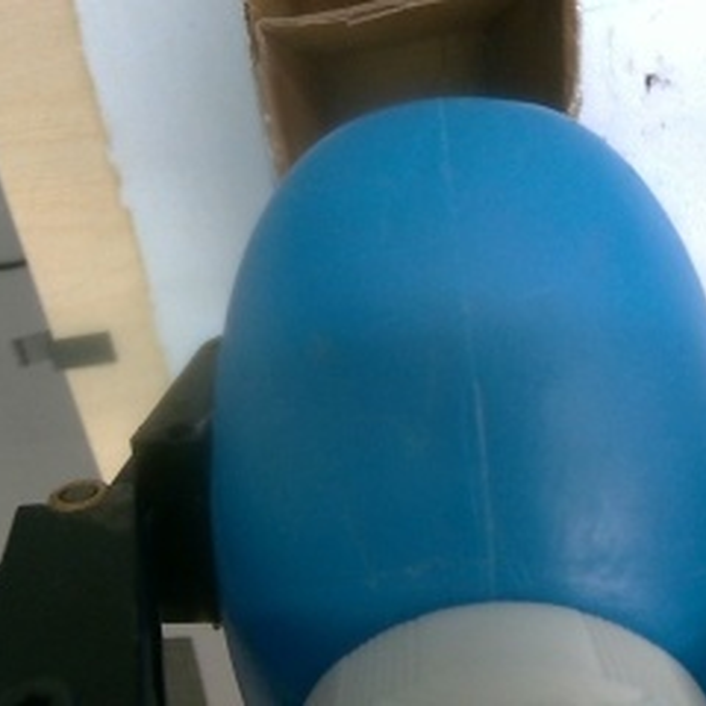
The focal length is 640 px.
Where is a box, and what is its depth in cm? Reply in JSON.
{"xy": [433, 63], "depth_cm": 33.9}
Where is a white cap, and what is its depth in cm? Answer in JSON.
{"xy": [492, 654], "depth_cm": 5.4}
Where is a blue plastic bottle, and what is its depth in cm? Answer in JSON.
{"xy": [483, 448], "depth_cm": 6.4}
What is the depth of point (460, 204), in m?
0.074
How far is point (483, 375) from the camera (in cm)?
6.6
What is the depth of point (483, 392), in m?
0.065
